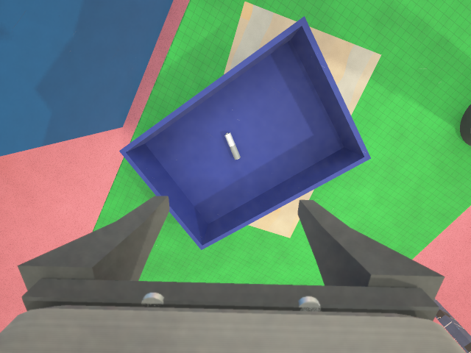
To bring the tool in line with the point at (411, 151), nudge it right.
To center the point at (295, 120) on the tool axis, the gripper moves 94mm right and 13mm up.
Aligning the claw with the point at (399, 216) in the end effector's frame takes 297mm right and 156mm down.
